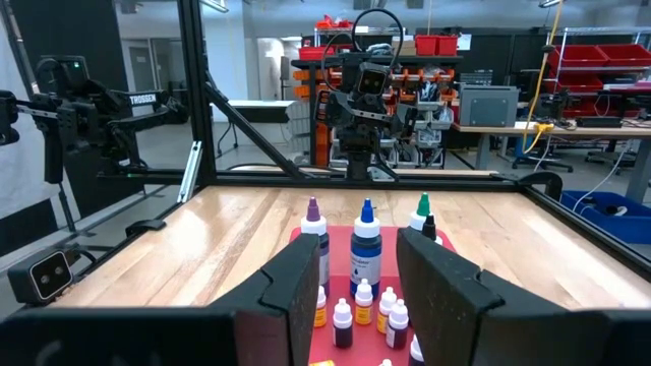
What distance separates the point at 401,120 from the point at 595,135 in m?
2.108

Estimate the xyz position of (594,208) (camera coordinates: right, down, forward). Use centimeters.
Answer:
(184.7, 17.3, 224.1)

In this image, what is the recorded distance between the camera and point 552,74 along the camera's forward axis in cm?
327.3

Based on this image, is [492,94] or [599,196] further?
[599,196]

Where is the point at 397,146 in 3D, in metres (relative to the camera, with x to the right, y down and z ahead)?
(0.507, -0.269, 2.381)

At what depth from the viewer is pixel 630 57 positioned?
3133 millimetres

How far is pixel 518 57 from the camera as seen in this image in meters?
3.700

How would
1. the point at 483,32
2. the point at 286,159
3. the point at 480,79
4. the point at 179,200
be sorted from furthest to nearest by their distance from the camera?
the point at 483,32, the point at 480,79, the point at 286,159, the point at 179,200

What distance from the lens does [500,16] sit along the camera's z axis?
405.1cm

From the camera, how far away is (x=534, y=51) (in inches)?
144.78

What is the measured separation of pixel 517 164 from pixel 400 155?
5.125ft

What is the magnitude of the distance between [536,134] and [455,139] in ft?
1.927

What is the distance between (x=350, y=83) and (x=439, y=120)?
1.709 metres

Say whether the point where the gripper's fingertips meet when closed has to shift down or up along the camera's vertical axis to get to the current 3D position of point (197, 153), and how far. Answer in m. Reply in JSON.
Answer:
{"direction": "up", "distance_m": 0.088}

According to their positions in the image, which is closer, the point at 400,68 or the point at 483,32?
the point at 400,68

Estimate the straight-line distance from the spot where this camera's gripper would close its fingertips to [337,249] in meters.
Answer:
0.320

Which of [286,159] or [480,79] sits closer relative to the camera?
[286,159]

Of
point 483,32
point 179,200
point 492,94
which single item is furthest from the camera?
point 483,32

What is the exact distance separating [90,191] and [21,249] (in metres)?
0.584

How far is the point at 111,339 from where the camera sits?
0.035 metres

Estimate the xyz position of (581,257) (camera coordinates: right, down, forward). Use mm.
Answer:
(358, 104, 456)

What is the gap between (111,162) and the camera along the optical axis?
800mm

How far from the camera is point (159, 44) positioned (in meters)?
4.087

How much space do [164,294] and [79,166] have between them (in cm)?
270.0

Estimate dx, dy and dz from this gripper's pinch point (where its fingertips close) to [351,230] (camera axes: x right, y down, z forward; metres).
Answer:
(0.020, 0.040, 0.306)

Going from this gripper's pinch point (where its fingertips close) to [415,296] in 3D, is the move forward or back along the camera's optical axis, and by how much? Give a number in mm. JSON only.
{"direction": "back", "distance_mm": 20}

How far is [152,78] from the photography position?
4.197 m
